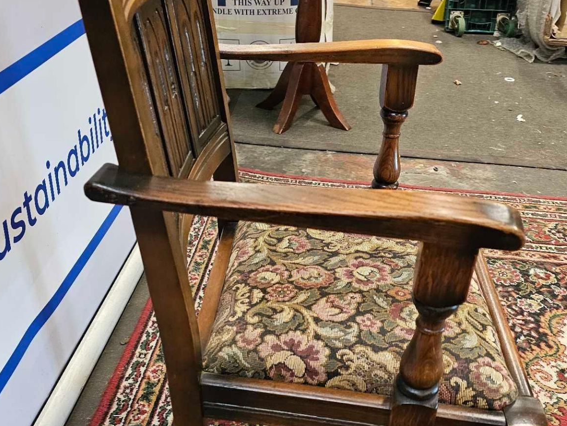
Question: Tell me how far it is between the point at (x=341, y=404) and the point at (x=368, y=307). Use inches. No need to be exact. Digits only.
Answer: 6

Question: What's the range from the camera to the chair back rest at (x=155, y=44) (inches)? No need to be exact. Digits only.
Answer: 37

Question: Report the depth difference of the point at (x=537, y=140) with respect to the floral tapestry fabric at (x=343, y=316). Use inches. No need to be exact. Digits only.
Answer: 67

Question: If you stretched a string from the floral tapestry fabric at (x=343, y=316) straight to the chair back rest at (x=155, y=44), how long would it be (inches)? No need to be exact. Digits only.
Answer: 17

